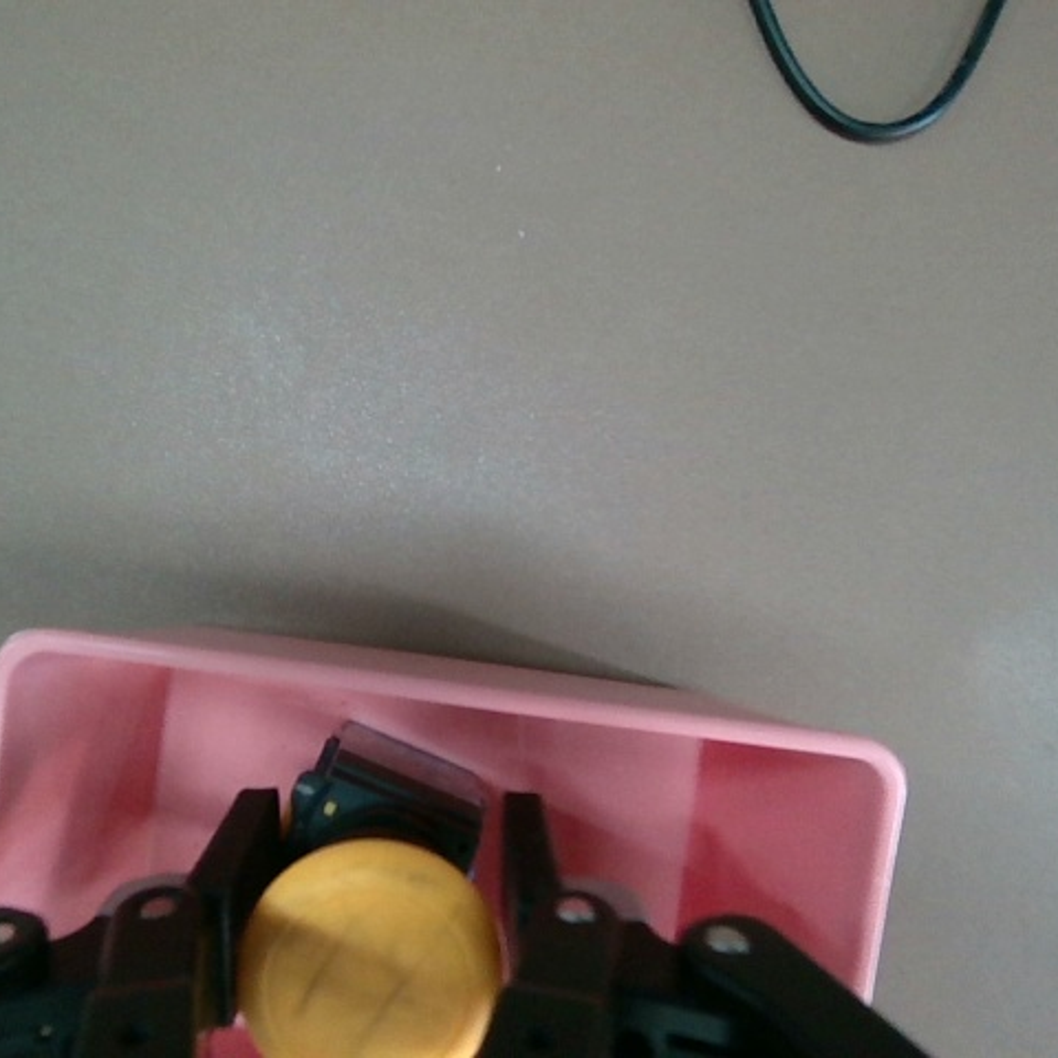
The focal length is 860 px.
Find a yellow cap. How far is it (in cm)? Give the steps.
Pixel: (371, 953)
Endpoints: (243, 948), (499, 948)
Span in the image = 499 − 243 = 256 px
Physical span ≈ 3.7 cm
Depth = focal length × physical span / span in the image = 860 × 3.7 / 256 = 12.4 cm
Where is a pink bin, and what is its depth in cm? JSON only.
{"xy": [122, 739], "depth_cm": 17.3}
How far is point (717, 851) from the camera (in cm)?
18.8
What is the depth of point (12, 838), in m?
0.135
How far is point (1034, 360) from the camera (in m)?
0.205
